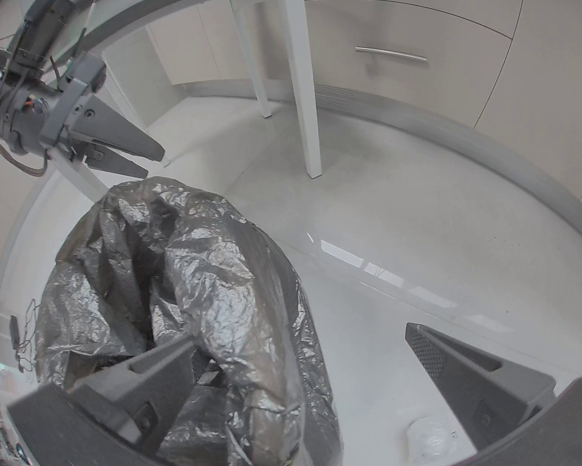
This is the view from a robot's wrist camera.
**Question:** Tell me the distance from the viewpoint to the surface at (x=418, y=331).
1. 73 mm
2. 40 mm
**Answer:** 1.

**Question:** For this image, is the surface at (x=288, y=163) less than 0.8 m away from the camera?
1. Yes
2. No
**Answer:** 1.

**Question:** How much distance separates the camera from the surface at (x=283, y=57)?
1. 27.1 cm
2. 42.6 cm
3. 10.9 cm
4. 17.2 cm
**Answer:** 2.

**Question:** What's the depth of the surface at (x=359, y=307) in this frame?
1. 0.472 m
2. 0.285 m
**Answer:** 2.

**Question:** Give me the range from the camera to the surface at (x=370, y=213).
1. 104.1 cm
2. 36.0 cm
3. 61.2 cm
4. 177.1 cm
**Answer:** 2.

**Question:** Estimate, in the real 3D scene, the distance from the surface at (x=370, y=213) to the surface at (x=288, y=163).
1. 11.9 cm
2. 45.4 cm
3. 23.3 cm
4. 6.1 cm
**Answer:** 3.

